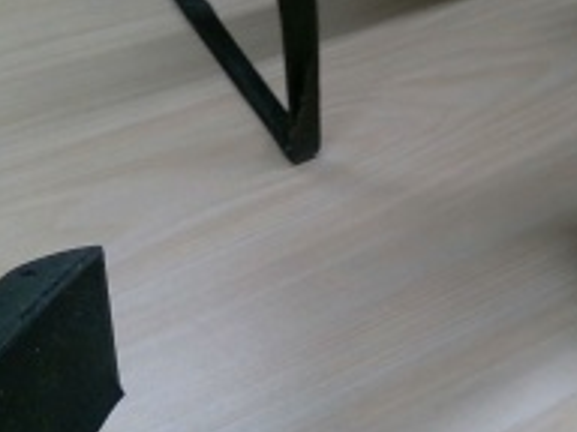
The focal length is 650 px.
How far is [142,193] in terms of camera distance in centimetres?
26.1

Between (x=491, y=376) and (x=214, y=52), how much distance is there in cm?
19.8

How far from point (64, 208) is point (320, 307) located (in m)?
0.108

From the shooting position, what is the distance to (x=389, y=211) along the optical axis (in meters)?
0.247

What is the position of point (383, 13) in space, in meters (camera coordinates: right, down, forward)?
(0.048, -0.102, 0.332)

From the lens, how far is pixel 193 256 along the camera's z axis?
23.9cm

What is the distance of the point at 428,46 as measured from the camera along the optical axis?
311mm

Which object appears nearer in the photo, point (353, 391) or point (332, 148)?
point (353, 391)

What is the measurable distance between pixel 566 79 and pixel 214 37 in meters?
0.166

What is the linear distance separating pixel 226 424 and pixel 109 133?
143 millimetres

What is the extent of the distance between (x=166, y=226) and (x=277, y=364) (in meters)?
0.072

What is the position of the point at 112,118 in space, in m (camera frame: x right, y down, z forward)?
(-0.075, -0.042, 0.291)

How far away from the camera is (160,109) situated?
0.293m

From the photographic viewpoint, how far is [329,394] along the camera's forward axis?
0.201 m

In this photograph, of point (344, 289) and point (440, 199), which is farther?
point (440, 199)

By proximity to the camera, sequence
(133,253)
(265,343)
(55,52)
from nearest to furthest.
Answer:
(265,343), (133,253), (55,52)

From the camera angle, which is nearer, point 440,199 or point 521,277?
point 521,277

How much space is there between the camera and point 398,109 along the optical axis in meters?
0.284

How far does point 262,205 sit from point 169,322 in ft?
0.192

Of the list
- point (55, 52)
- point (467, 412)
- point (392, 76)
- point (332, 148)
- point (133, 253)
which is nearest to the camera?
point (467, 412)

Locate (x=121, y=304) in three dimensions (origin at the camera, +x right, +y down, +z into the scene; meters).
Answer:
(-0.057, 0.031, 0.228)

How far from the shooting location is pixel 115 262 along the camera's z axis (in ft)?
0.789

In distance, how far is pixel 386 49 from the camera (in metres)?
0.312
